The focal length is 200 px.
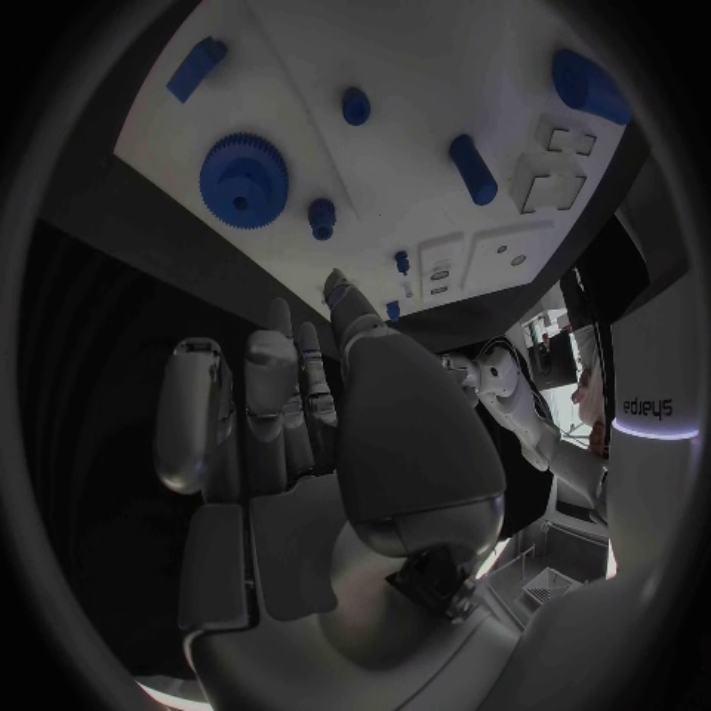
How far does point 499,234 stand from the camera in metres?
0.17

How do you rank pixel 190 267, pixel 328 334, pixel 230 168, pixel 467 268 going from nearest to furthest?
1. pixel 230 168
2. pixel 190 267
3. pixel 467 268
4. pixel 328 334

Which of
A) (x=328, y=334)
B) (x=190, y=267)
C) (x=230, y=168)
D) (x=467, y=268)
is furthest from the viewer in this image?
(x=328, y=334)

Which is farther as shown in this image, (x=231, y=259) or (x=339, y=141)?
(x=231, y=259)

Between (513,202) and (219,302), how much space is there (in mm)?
359

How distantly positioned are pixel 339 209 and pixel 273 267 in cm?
9.2

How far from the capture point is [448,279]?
0.807ft

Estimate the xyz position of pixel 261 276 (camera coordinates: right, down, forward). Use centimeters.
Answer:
(-10.2, -7.1, 20.8)

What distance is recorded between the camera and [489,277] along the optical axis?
0.827 feet

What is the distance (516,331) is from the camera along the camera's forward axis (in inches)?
50.58

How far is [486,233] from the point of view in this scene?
0.17 m

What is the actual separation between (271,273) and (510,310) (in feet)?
1.74

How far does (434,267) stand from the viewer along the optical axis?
0.22 m

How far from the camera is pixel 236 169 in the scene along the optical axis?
0.09 meters

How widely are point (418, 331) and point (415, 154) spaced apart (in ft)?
1.28

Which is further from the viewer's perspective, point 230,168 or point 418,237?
point 418,237

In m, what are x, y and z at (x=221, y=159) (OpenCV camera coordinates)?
(-0.076, -0.091, 0.079)

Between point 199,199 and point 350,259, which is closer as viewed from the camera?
point 199,199

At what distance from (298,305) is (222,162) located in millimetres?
203

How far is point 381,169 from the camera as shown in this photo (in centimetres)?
10.9

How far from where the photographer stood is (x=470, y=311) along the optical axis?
385mm

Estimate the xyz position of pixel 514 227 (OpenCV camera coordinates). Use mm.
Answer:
(184, -114, 161)

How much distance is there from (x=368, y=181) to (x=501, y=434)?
1554mm
